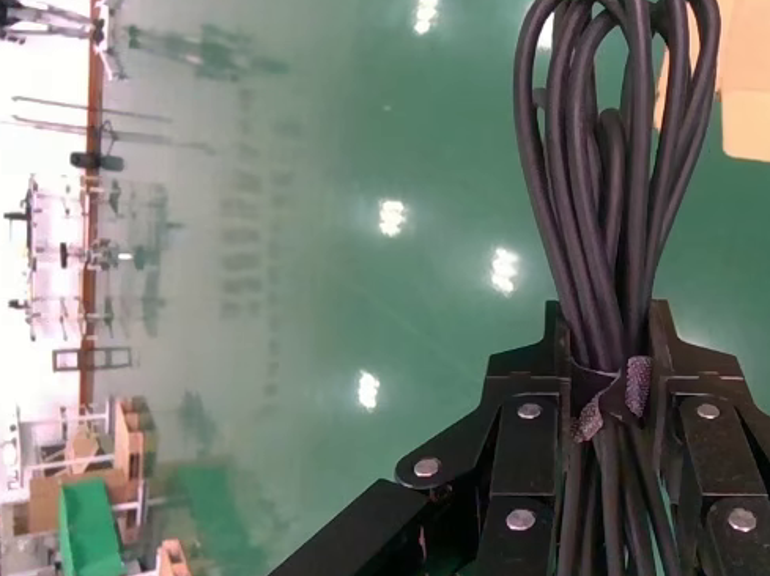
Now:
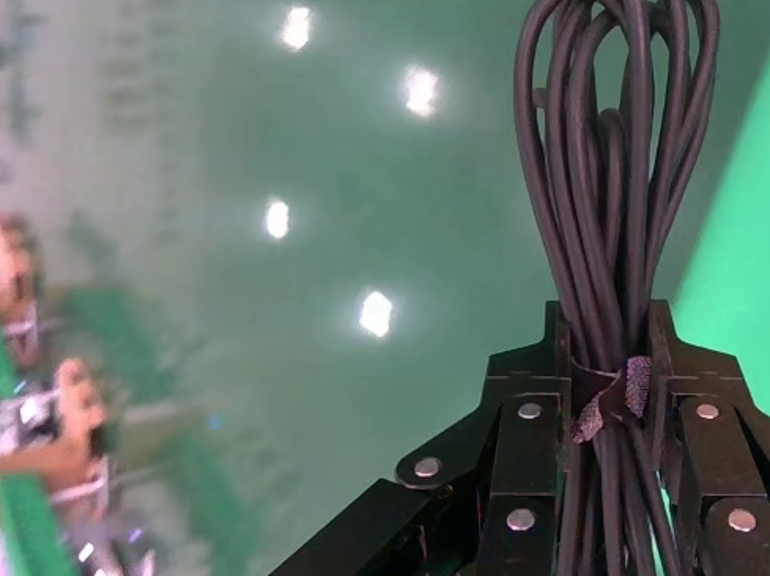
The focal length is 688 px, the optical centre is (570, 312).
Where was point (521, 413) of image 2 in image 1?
on the gripper
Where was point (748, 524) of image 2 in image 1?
on the gripper
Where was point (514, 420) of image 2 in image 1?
on the gripper
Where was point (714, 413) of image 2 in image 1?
on the gripper
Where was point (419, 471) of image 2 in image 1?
on the gripper
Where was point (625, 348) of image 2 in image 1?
on the gripper
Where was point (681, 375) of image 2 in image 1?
on the gripper
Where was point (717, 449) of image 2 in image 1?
on the gripper
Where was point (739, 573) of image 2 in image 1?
on the gripper
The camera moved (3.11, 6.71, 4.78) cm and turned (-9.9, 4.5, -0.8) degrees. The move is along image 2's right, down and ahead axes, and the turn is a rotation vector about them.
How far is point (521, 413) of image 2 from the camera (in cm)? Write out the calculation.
Match in image 1: it moves with the camera, so can't triangulate
Depth ≈ 12.2 cm
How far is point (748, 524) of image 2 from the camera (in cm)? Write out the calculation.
Match in image 1: it moves with the camera, so can't triangulate
Depth ≈ 9.3 cm
